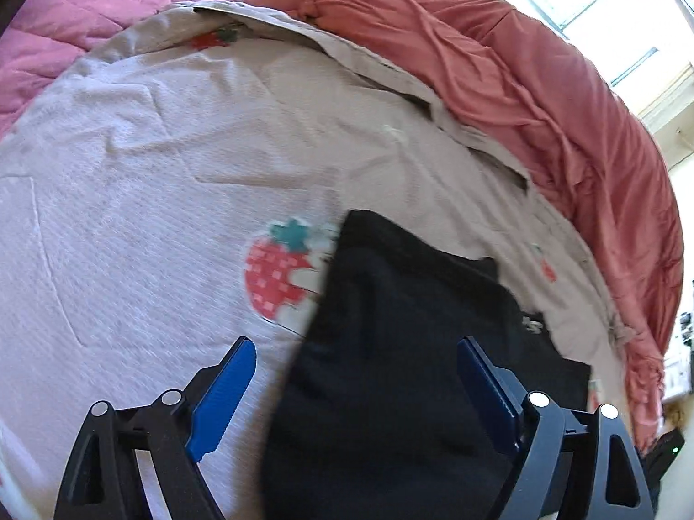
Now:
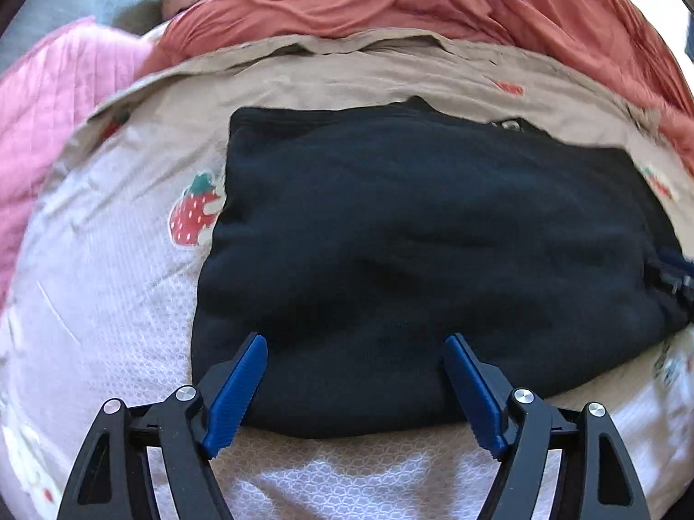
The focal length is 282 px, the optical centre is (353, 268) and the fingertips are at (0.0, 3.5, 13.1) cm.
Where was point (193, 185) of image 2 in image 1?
[286, 230]
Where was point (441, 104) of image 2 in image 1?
[502, 270]
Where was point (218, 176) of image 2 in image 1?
[317, 236]
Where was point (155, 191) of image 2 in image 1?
[234, 191]
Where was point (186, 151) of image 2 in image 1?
[286, 163]
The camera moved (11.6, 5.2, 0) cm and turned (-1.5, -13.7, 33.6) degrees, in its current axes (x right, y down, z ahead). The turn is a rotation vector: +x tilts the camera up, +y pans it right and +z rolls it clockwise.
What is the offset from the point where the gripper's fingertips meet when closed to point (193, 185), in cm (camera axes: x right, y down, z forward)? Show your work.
Same point in image 1: (286, 230)
Lens distortion: too large to triangulate
Estimated depth ≈ 19.3 cm
Right of the camera ≈ -12.8 cm
Down from the camera ≈ -6.7 cm
From the fingertips = (right, down, depth) - fingertips = (-12.8, -6.7, 19.3) - (0.0, 3.5, 13.1) = (-12.8, -10.2, 6.2) cm
Would the fingertips close on that exact spot? no
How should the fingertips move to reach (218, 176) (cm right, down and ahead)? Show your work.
Same point in image 1: (317, 236)
Lens distortion: too large to triangulate
Estimated depth ≈ 19.6 cm
Right of the camera ≈ -10.7 cm
Down from the camera ≈ -7.3 cm
From the fingertips = (right, down, depth) - fingertips = (-10.7, -7.3, 19.6) - (0.0, 3.5, 13.1) = (-10.7, -10.8, 6.5) cm
Would the fingertips close on that exact spot? no
